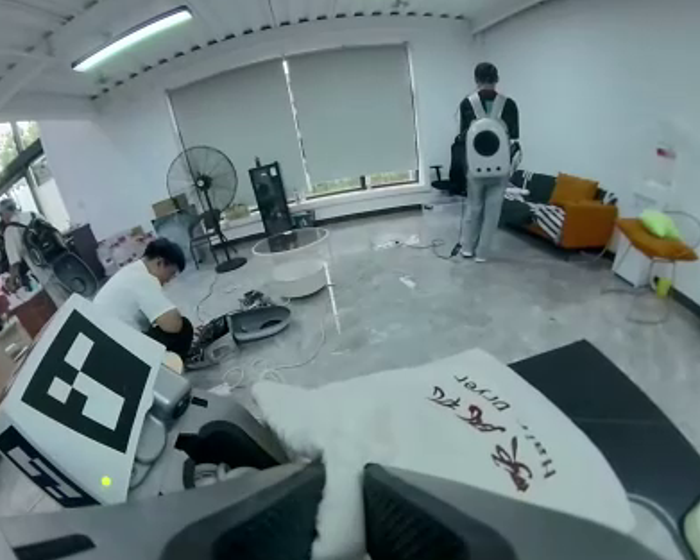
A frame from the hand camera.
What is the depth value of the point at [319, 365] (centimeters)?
Along the camera's viewing axis, the point at [319, 365] is 140.6 cm out.
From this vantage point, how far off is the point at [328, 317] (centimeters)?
The estimated depth of the point at [328, 317] from the camera is 183.0 cm.
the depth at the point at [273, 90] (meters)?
In camera coordinates, the point at [273, 90] has a depth of 3.464 m.
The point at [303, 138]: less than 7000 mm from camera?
Yes
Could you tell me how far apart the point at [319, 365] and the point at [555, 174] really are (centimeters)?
Taking depth into account, the point at [319, 365] and the point at [555, 174] are 328.5 cm apart.
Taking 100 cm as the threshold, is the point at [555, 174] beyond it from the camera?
Yes
